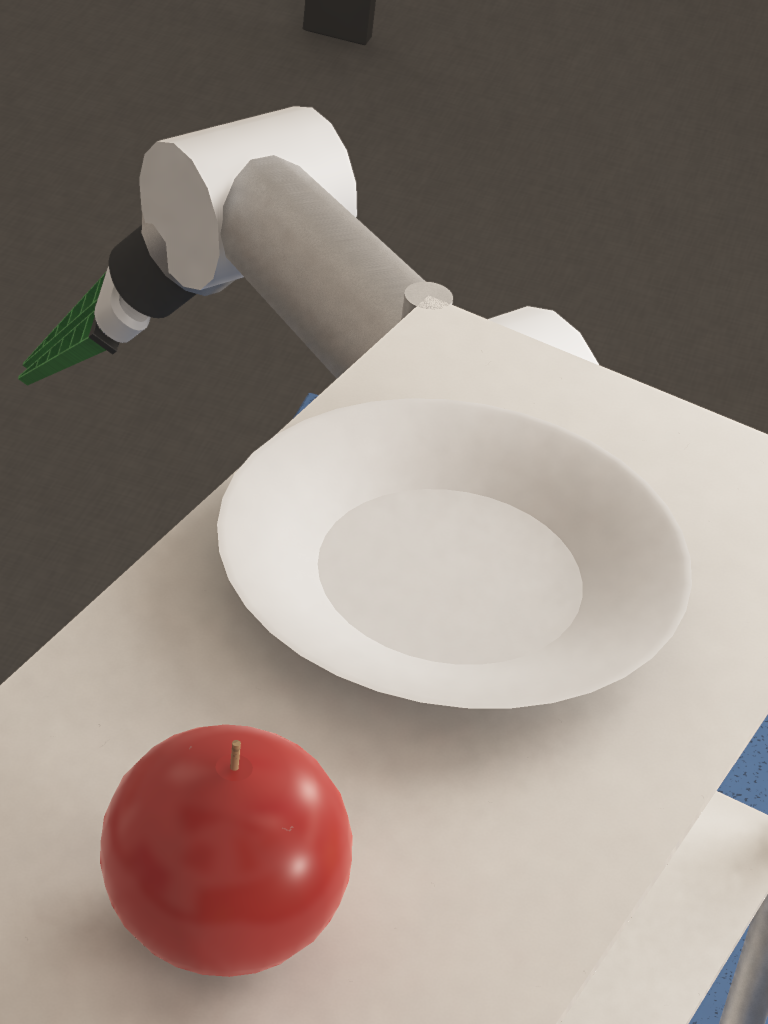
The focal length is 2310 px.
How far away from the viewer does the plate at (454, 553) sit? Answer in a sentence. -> That's 0.87m.
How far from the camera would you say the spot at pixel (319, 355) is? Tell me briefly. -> Depth: 1.41m.
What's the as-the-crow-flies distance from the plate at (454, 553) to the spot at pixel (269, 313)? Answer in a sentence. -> The distance is about 2.69m.
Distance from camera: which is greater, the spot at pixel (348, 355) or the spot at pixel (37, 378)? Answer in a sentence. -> The spot at pixel (37, 378) is the more distant one.
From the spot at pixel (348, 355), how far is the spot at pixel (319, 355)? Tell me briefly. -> Around 0.06m, point to point.
